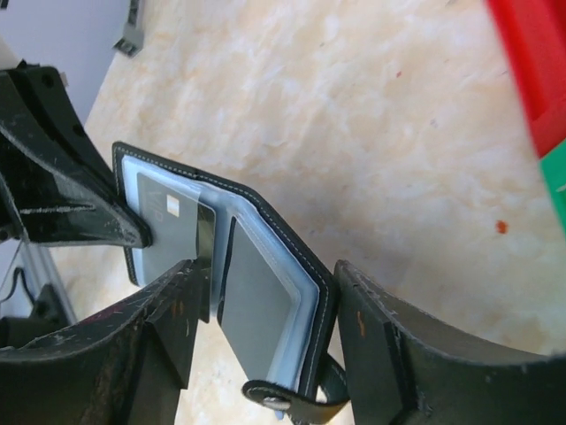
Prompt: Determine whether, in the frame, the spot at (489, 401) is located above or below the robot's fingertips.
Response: below

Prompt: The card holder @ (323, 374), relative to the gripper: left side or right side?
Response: right

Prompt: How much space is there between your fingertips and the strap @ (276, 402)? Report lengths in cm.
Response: 4.9 cm

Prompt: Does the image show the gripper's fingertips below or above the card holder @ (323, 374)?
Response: above

